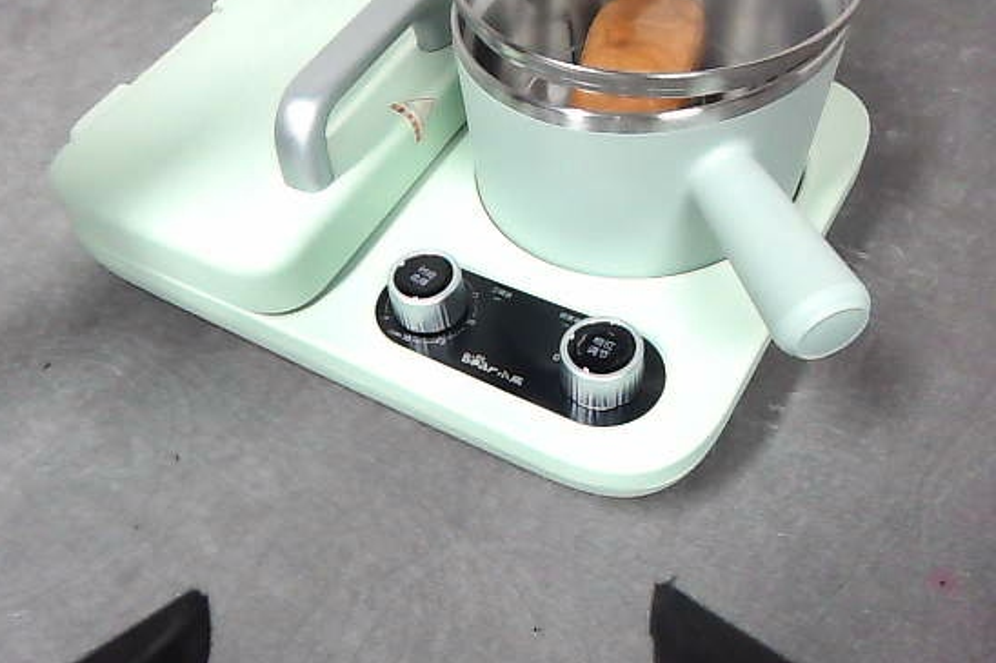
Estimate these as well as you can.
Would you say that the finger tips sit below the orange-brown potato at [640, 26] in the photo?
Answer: yes
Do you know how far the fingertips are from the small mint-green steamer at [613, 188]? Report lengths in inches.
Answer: 9.5
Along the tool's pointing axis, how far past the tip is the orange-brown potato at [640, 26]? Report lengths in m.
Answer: 0.254
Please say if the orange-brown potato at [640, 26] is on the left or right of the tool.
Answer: right
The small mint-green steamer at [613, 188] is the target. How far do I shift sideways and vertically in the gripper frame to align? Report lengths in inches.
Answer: 2.8 to the right / 1.6 up
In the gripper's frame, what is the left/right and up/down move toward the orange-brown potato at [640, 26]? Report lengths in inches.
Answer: 3.3 to the right / 3.9 up
